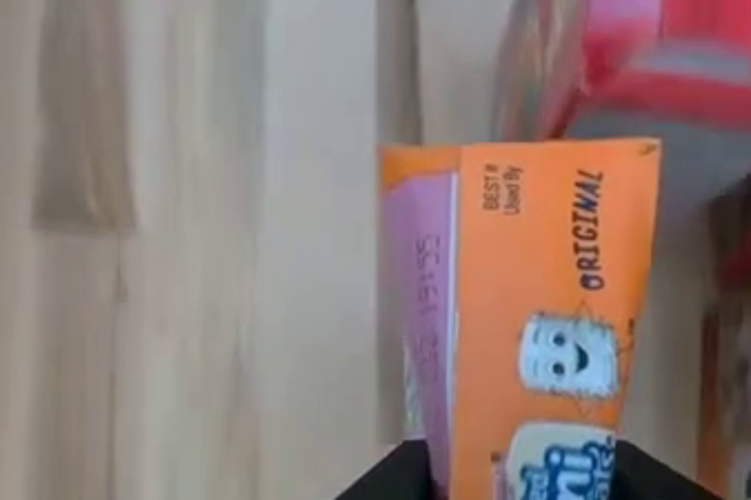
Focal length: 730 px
In tool coordinates, the vertical delta from the gripper's pointing axis to the orange cereal box near column 525, row 392 is 21 millimeters up.
